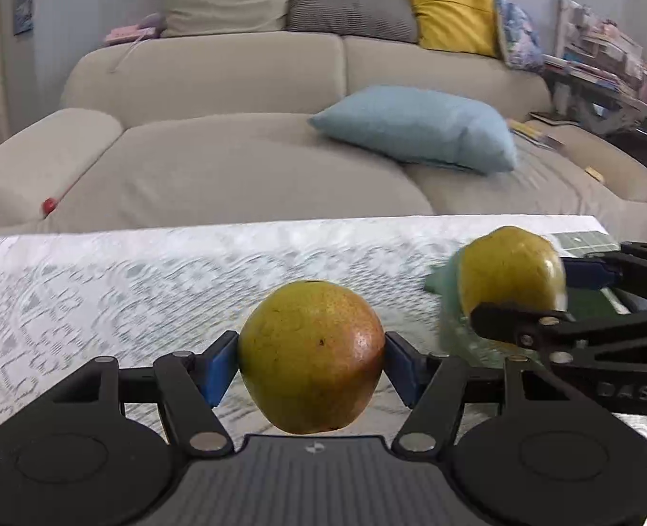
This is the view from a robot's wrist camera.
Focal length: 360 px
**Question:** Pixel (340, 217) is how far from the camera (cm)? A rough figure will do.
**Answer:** 53cm

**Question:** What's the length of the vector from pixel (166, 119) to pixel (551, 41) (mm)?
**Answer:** 1806mm

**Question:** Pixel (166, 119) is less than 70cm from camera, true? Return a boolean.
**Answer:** false

